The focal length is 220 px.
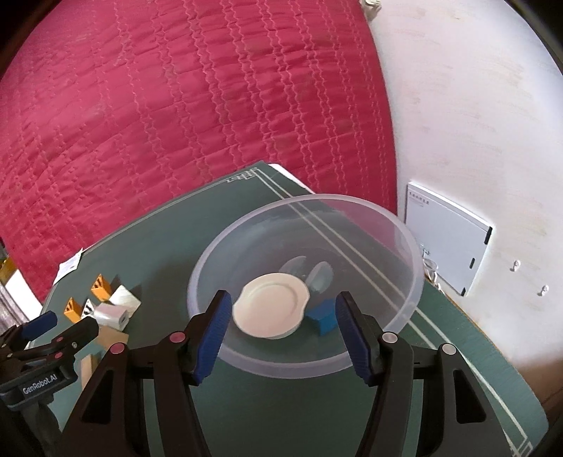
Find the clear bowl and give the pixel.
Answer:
(405, 309)

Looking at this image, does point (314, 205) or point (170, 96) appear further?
point (170, 96)

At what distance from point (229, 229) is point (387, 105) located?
74.4 cm

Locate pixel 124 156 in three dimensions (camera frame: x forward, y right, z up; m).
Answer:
(0.451, -0.433, 0.225)

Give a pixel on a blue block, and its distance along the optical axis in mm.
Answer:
(323,317), 154 mm

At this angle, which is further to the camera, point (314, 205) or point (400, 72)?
point (400, 72)

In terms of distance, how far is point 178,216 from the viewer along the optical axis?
0.438m

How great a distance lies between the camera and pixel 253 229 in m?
0.278

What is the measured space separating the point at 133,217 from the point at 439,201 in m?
1.003

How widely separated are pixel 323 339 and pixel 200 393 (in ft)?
0.381

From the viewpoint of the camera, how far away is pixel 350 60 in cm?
49.9

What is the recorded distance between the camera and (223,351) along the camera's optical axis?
0.443 feet

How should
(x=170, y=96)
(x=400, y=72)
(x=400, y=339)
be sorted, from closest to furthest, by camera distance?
(x=400, y=339) → (x=170, y=96) → (x=400, y=72)

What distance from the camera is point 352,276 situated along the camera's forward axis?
8.13 inches

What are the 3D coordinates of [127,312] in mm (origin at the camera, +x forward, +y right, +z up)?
(220, -203, -98)

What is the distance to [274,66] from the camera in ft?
1.525

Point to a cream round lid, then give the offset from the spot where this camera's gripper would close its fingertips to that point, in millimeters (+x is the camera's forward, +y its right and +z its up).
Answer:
(270,305), offset (49, -11, -21)

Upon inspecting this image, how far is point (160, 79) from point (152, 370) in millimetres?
631

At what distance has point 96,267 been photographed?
0.366 m

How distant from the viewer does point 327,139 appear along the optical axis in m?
0.616
